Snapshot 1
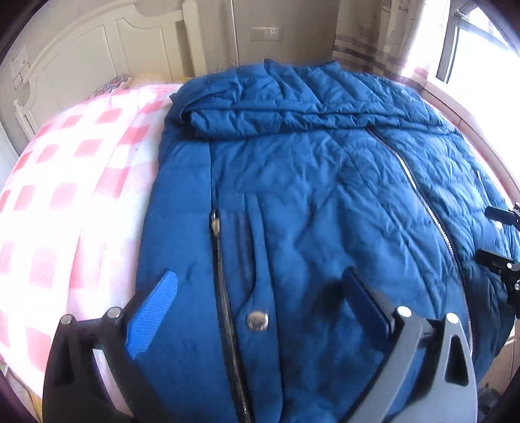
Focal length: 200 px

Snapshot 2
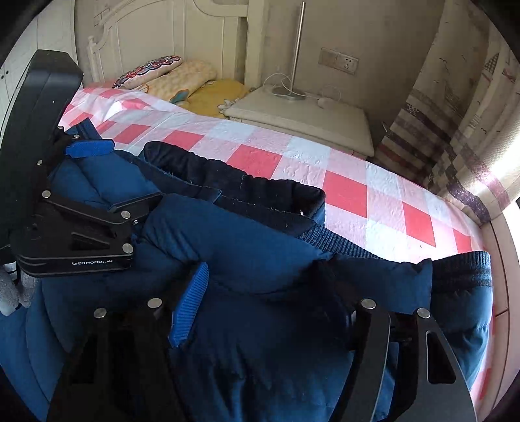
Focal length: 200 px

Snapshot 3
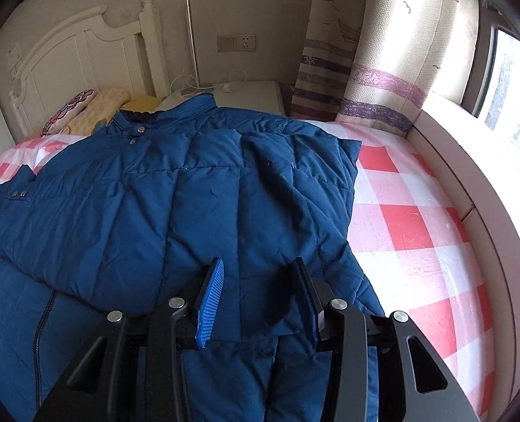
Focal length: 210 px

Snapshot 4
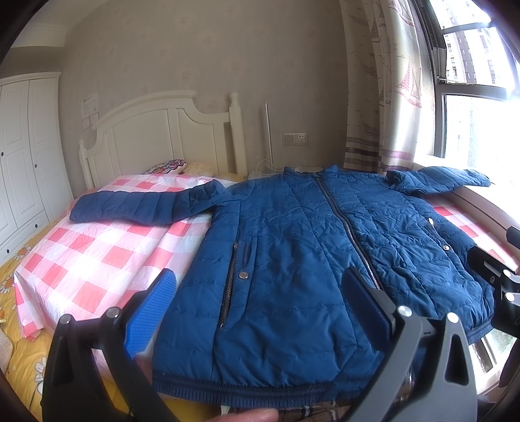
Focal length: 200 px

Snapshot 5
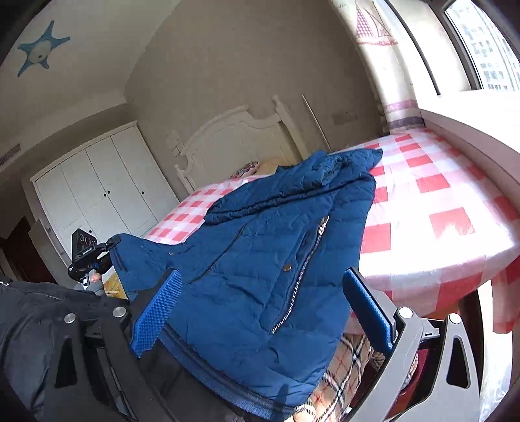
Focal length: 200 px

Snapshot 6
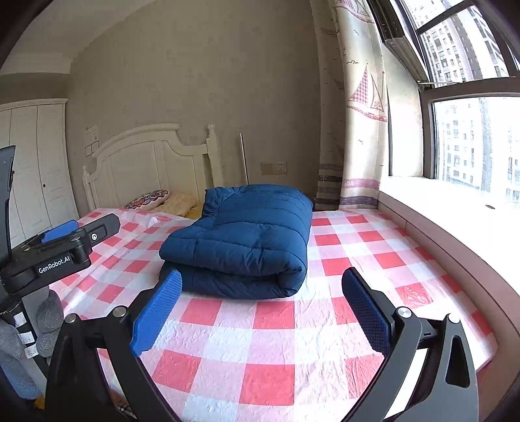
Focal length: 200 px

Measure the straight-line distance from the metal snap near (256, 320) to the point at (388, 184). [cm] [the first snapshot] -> 14.6 centimeters
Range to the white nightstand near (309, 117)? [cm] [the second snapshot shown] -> 61.2 centimeters
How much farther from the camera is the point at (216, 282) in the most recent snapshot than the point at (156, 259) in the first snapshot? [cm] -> 17.7 centimeters
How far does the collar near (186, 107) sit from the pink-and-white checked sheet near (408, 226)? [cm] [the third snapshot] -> 30.4 centimeters
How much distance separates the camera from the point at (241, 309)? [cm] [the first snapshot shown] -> 10.5 centimeters
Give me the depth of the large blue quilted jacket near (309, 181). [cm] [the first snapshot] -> 15.4 centimeters
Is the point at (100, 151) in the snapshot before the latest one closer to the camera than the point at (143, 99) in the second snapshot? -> no
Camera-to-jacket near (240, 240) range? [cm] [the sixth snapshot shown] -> 28.9 centimeters
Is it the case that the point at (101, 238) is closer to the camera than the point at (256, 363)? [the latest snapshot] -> yes
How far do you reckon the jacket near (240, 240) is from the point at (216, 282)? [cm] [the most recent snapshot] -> 8.1 centimeters
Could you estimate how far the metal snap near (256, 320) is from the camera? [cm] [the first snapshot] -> 10.0 centimeters
